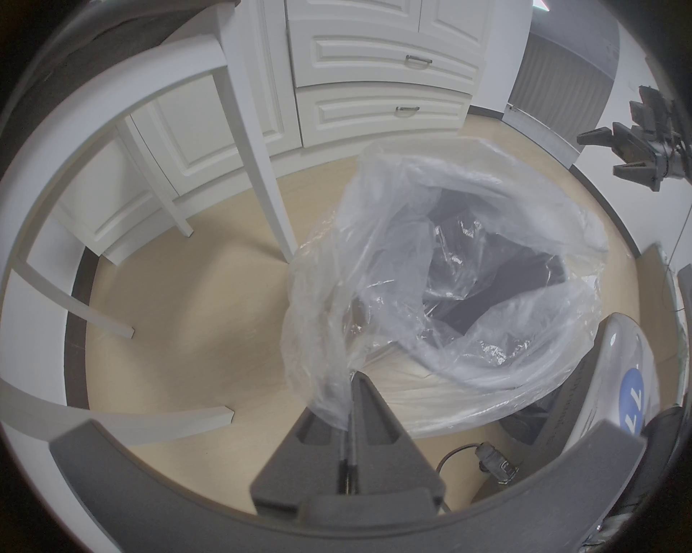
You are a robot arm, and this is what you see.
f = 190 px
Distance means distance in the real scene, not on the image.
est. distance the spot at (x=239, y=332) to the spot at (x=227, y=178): 45.4 centimetres
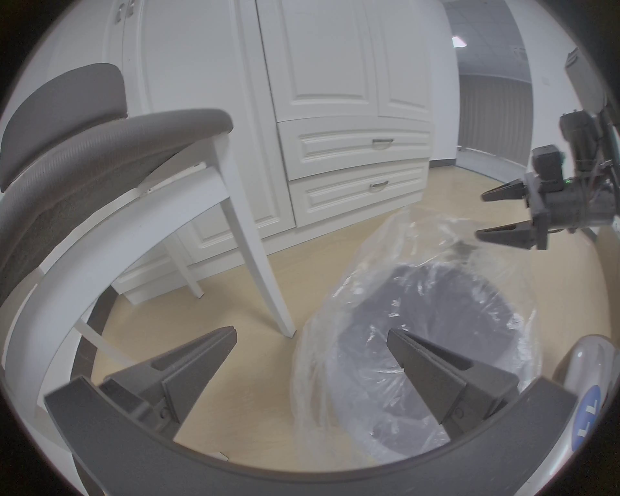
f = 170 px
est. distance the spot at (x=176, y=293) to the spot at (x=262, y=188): 52.2 centimetres
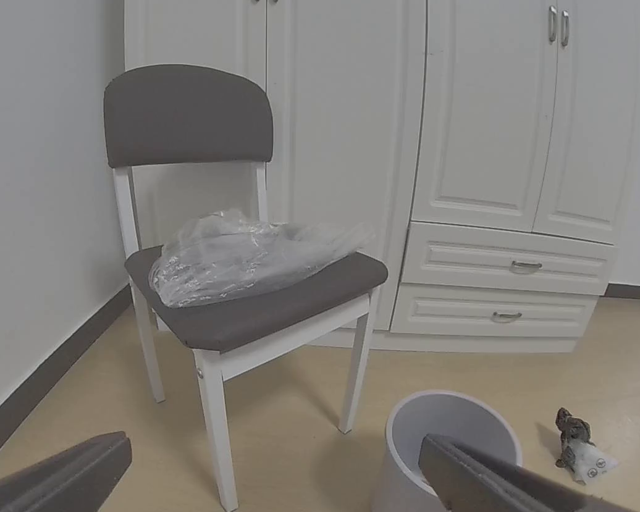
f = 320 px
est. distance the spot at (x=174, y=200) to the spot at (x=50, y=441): 73.0 centimetres
